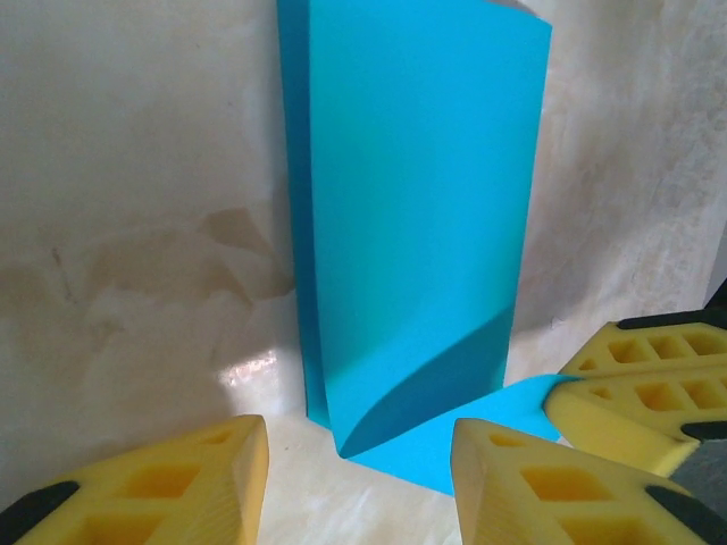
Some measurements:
1. How close are the fingertips to the paper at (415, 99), distance-wise? Report lengths in cm.
7.8
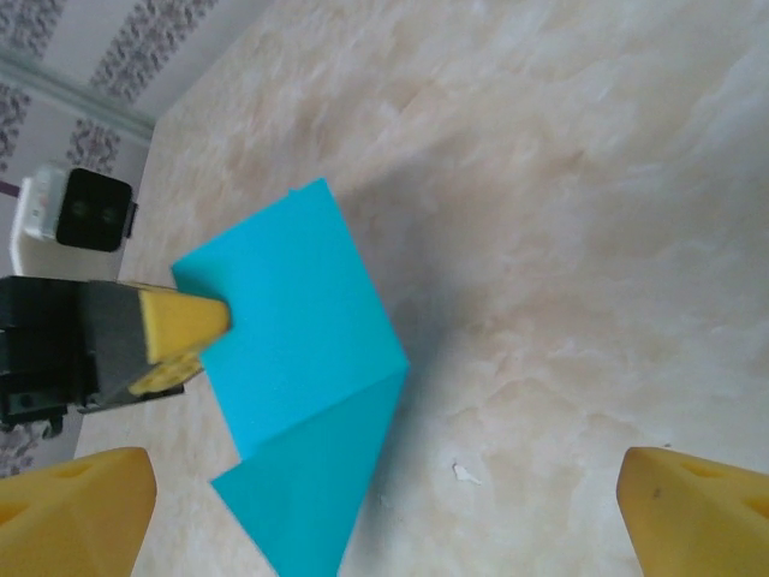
2. How close are the fingertips to the paper at (308, 369), distance-wise? Report lengths in cm.
12.6
